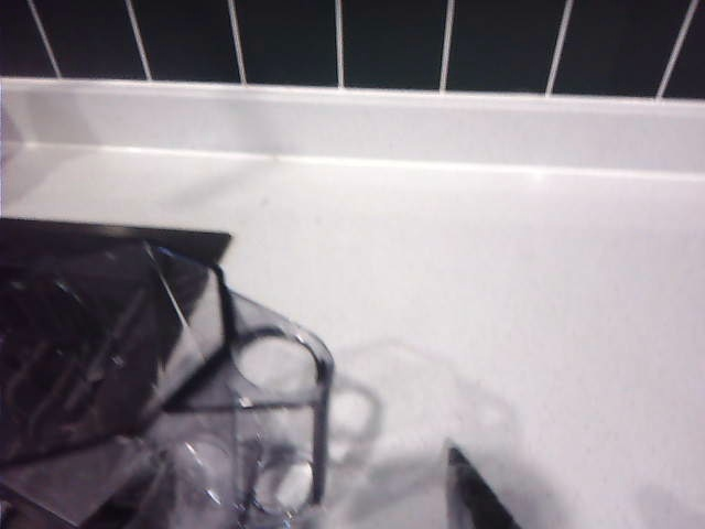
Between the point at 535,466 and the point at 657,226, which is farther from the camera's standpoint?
the point at 657,226

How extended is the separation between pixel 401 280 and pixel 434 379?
7.5cm

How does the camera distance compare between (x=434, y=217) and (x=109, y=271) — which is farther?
(x=434, y=217)

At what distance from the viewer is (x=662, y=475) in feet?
0.68

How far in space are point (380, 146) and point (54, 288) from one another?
24.8 cm

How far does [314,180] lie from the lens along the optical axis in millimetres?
394

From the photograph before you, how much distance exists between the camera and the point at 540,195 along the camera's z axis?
0.37 metres

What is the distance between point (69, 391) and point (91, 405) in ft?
0.05

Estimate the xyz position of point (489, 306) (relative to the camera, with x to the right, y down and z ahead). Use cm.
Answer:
(7.4, 2.5, 28.4)

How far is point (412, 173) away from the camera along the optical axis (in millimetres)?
401

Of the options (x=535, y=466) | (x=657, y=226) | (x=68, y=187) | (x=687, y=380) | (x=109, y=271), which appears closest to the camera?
(x=535, y=466)

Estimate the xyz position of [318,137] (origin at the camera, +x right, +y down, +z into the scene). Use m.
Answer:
(-0.032, -0.101, 0.403)

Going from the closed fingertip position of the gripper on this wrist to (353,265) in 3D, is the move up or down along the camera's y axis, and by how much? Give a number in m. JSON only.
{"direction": "up", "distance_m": 0.036}

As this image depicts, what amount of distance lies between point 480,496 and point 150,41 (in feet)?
1.33

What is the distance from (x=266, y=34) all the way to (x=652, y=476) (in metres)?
0.36

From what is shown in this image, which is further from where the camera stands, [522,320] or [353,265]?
[353,265]

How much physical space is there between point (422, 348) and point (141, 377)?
140 millimetres

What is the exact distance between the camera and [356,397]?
23.8 cm

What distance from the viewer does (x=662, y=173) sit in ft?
1.27

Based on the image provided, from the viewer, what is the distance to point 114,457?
0.21 meters

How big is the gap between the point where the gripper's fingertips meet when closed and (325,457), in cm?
12.8

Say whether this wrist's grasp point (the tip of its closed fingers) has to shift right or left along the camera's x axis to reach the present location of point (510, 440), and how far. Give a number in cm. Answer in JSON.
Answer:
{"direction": "right", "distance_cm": 7.5}

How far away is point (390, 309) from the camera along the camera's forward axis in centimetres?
28.4

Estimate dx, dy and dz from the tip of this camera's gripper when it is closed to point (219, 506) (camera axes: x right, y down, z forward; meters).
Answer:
(-0.046, 0.059, 0.104)

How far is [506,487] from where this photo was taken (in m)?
0.20

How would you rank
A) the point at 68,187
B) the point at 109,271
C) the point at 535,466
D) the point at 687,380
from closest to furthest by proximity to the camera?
the point at 535,466, the point at 687,380, the point at 109,271, the point at 68,187

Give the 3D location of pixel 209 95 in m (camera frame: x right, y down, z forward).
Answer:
(-0.116, -0.131, 0.392)
